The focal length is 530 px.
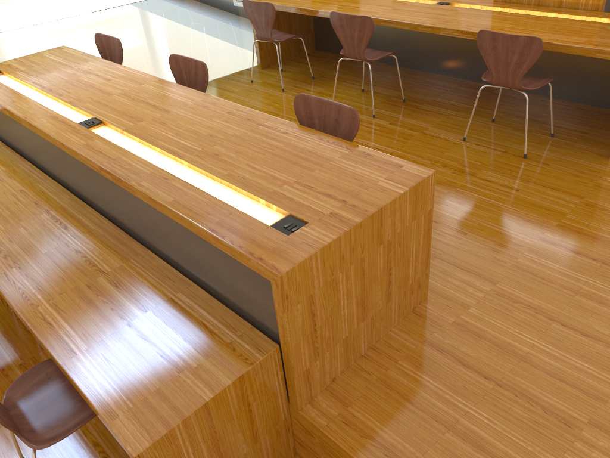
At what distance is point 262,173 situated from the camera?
1977mm

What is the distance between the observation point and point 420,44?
14.6 feet

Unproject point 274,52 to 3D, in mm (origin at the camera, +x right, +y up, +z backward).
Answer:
(-284, 1670, -4994)

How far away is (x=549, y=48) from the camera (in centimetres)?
300

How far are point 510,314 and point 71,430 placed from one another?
1.66 meters

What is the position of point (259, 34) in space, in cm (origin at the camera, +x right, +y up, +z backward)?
(-38, 160, -436)

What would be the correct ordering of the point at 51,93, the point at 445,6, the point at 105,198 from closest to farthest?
the point at 105,198, the point at 51,93, the point at 445,6

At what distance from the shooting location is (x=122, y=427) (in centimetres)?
147

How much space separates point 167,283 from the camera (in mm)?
1981

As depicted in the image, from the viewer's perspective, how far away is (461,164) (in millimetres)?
3145

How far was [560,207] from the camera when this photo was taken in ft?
8.83

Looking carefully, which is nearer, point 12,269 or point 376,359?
point 376,359

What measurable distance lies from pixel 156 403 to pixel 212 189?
30.6 inches

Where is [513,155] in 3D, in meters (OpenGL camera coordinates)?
(1.25, 0.44, -3.18)

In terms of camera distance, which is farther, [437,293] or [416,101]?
[416,101]

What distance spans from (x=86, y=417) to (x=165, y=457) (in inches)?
18.0

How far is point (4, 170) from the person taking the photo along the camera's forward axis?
9.57ft

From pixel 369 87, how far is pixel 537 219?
2139mm

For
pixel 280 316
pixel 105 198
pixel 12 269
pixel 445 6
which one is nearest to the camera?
pixel 280 316

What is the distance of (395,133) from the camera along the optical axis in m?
3.57

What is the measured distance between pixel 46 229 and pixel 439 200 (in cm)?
195

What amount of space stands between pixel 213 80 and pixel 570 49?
3.00 m

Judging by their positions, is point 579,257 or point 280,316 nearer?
point 280,316
